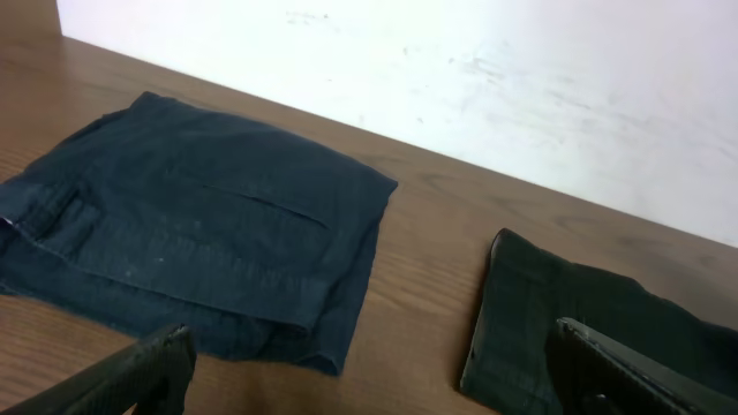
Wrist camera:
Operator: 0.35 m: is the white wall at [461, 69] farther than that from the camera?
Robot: yes
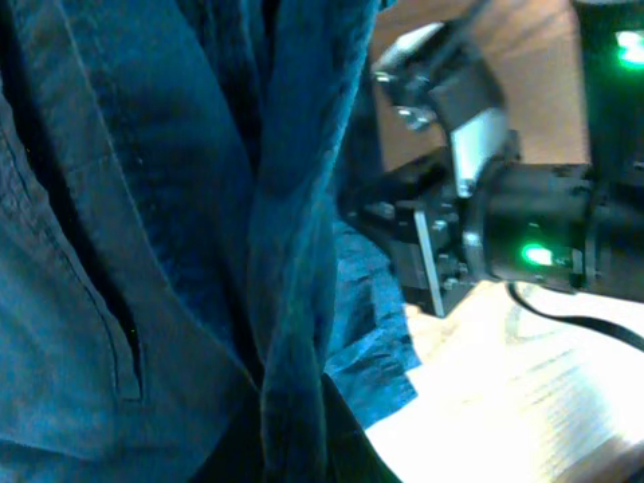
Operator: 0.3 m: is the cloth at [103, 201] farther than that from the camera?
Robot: no
